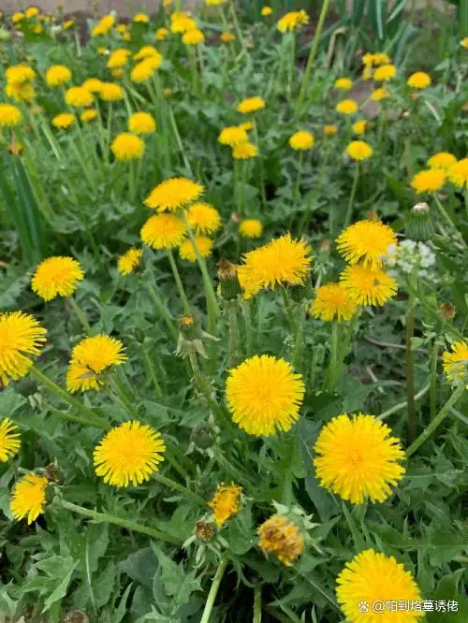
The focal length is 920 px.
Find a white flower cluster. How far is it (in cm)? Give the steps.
Position in the image: (412, 258)
Edges: (387, 251), (433, 265)
Apparent size = sqrt((433 - 387)^2 + (265 - 251)^2) = 48 px
Real size ≈ 2.4 cm
Depth = focal length * real size / apparent size = 920 * 2.4 / 48 = 46.0 cm
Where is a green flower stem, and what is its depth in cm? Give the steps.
Position in the image: (410, 368)
Edges: (410, 295), (410, 441)
Apparent size = 441 - 295 = 146 px
Real size ≈ 8.8 cm
Depth = focal length * real size / apparent size = 920 * 8.8 / 146 = 55.5 cm
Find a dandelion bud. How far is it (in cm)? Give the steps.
Position in the image: (228, 280)
Edges: (225, 259), (231, 299)
Apparent size = sqrt((231 - 225)^2 + (299 - 259)^2) = 40 px
Real size ≈ 2.3 cm
Depth = focal length * real size / apparent size = 920 * 2.3 / 40 = 52.9 cm
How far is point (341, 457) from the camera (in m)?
0.438
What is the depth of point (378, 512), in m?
0.514
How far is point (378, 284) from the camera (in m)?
0.492
